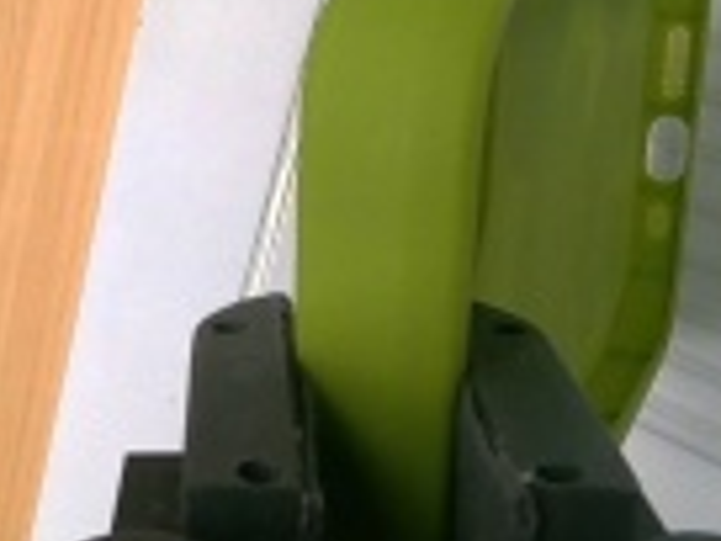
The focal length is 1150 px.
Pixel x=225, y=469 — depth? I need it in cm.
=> ~7.9 centimetres
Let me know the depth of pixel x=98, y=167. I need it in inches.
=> ~13.2 inches
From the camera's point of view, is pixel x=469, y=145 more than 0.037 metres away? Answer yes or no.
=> yes
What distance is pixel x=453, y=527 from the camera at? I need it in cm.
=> ~9.2 centimetres
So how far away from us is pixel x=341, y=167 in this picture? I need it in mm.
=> ~89 millimetres
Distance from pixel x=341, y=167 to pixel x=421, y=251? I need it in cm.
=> ~0.9 centimetres
